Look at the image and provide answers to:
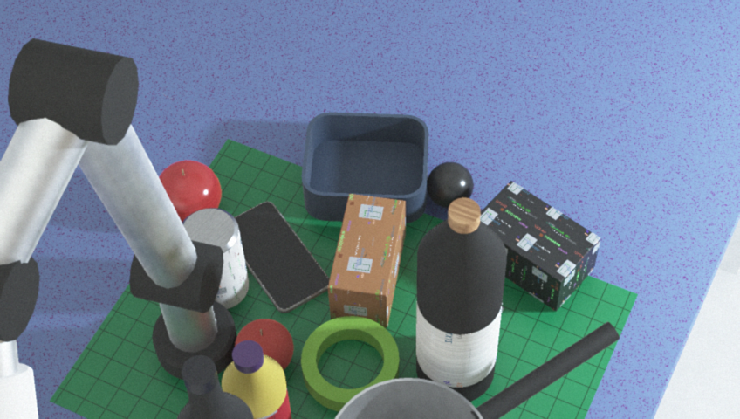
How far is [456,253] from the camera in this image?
1262 millimetres

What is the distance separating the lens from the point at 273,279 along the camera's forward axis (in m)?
1.561

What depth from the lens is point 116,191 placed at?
45.14 inches

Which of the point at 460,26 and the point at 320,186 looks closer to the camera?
the point at 320,186

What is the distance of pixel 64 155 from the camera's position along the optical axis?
1031 millimetres

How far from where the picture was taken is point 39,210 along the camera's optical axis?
41.04 inches

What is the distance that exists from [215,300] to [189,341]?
0.081 m

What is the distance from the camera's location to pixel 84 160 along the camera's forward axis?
1094mm

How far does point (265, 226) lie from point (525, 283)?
12.56 inches

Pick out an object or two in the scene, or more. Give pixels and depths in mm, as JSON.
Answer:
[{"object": "phone", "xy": [279, 258], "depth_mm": 1578}, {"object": "ball", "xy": [449, 183], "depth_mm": 1580}]

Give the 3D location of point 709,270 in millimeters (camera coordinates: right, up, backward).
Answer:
(398, -71, -1564)

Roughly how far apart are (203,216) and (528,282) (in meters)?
0.379

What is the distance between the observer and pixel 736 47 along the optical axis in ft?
5.774

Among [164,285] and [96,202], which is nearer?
[164,285]

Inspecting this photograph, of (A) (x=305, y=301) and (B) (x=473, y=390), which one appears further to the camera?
(A) (x=305, y=301)

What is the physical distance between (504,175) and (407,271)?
0.609 feet

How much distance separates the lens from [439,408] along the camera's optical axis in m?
1.419

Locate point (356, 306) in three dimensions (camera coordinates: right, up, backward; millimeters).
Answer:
(-15, -110, -1502)
